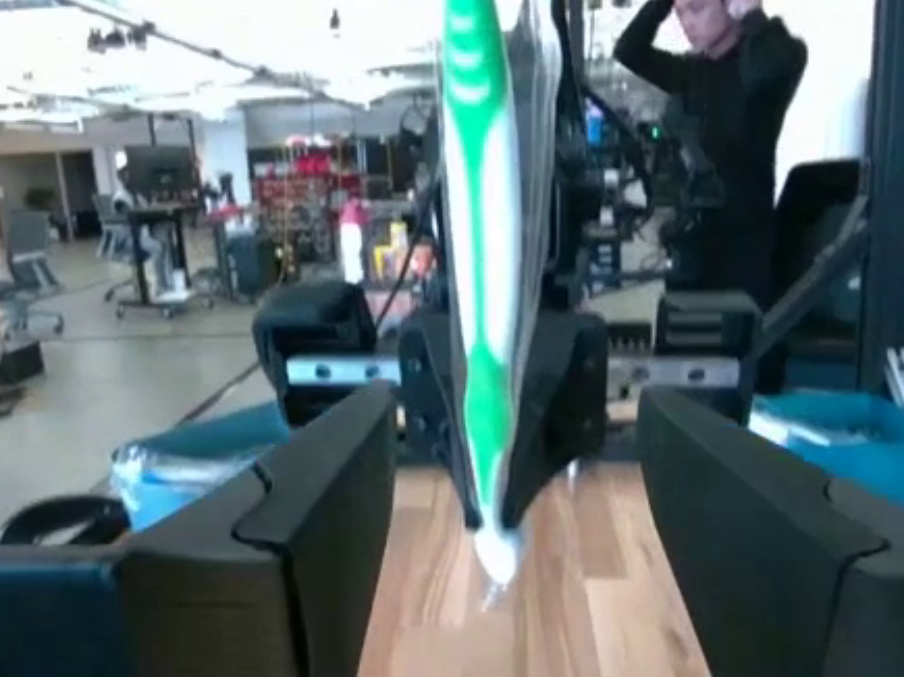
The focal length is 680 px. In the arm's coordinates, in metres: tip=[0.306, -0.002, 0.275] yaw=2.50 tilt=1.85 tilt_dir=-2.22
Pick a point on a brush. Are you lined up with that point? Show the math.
Brush: pixel (476, 241)
Where the gripper would land if lowered vertically: (521, 425)
Gap right in the picture ≈ -0.005 m
Gap up in the picture ≈ 0.022 m
Picture right, in the arm's axes = (cos(yaw), sin(yaw)) = (cos(2.50), sin(2.50)) = (-0.801, 0.598)
Picture up, in the arm's axes = (-sin(yaw), cos(yaw)) = (-0.598, -0.801)
Move = gap right × picture right + gap up × picture up = -0.005 × (-0.801, 0.598) + 0.022 × (-0.598, -0.801) = (-0.009, -0.021) m
Goal = tip + move = (0.306, -0.002) + (-0.009, -0.021) = (0.297, -0.023) m
Length of the move = √((-0.009)² + (-0.021)²) = 0.023 m
Lined up (within 0.02 m)? 0.023 ≥ 0.02, so no
